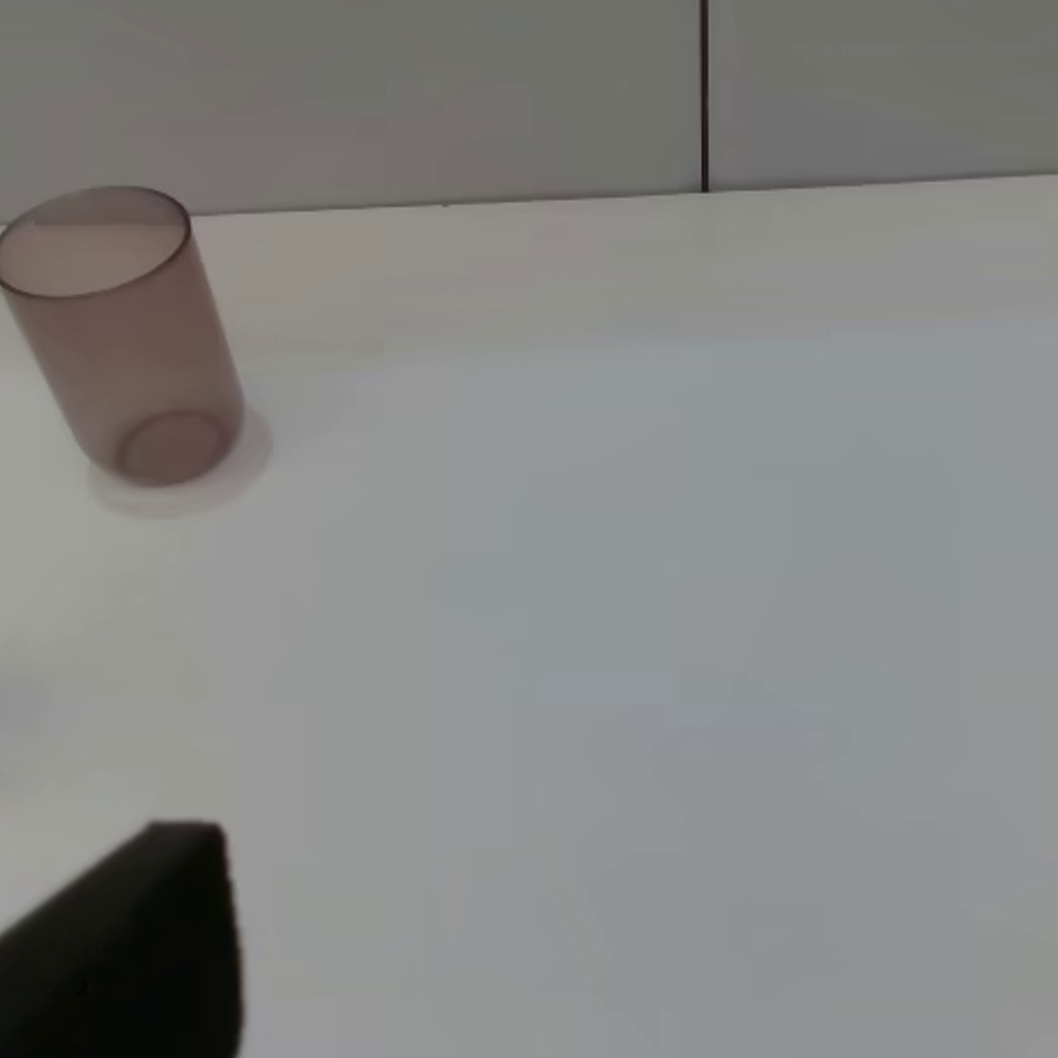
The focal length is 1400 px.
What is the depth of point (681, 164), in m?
0.69
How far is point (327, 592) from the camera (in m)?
0.51
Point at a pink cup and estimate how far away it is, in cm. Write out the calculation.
Pixel: (118, 334)
Edge pixels: (65, 195), (204, 473)
Span in pixels = √((204 - 65)² + (473 - 195)²) = 311 px
True span ≈ 11.6 cm
Distance from the camera = focal length × true span / span in pixels = 1400 × 11.6 / 311 = 52.2 cm
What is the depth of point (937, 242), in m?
0.66
